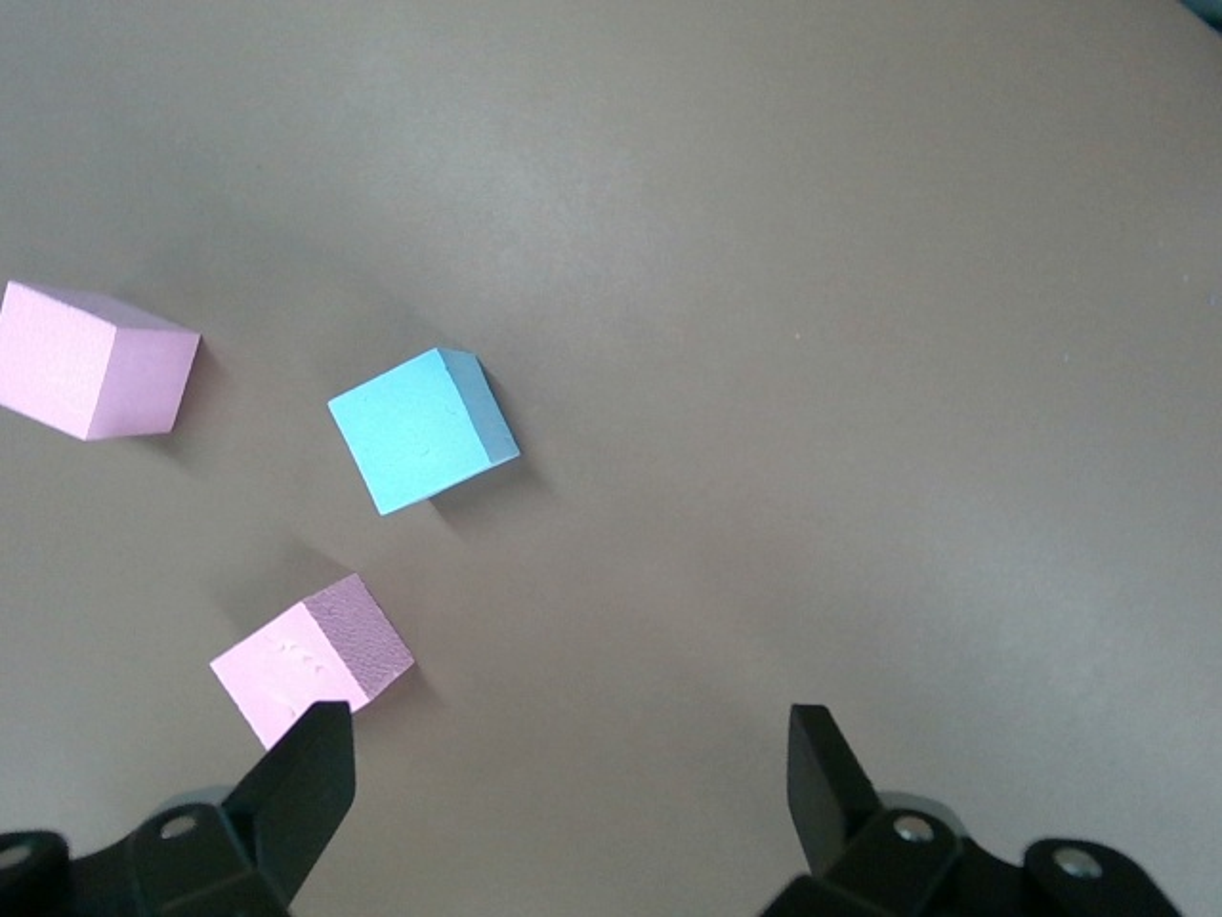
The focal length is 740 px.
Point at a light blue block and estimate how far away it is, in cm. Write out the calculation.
Pixel: (422, 428)
Opposite edges: (355, 458), (491, 395)
Apparent size = sqrt((491 - 355)^2 + (458 - 395)^2) = 150 px
Actual size ≈ 7.4 cm
Depth = focal length * actual size / apparent size = 740 * 7.4 / 150 = 36.5 cm
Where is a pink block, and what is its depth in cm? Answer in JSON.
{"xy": [333, 648], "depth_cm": 35.9}
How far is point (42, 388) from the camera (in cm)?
35.9
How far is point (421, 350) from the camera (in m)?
0.399
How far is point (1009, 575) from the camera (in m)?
0.377
